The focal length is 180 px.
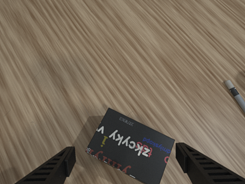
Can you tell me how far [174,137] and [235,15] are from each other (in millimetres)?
256

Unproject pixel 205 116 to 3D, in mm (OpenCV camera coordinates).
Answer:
(113, 34, 251)

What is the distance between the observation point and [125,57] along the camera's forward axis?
27.9 cm

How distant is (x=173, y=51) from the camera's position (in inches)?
11.45

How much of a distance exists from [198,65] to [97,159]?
201 millimetres

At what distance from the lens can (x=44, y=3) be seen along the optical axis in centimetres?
31.1

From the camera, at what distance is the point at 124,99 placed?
0.252m

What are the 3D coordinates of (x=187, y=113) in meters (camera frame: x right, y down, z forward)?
(0.088, 0.028, 0.251)

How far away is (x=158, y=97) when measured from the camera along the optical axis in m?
0.257

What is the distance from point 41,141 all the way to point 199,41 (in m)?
0.278

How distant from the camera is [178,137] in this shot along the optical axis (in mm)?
237

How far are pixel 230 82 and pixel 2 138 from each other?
312mm

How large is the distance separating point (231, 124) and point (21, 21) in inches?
13.71

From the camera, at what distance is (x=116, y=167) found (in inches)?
7.35

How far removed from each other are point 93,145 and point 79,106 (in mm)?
68

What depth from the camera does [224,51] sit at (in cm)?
29.8

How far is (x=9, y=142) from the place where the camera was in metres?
0.219

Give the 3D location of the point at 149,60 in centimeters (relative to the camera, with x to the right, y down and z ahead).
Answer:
(4.1, -4.8, 28.1)
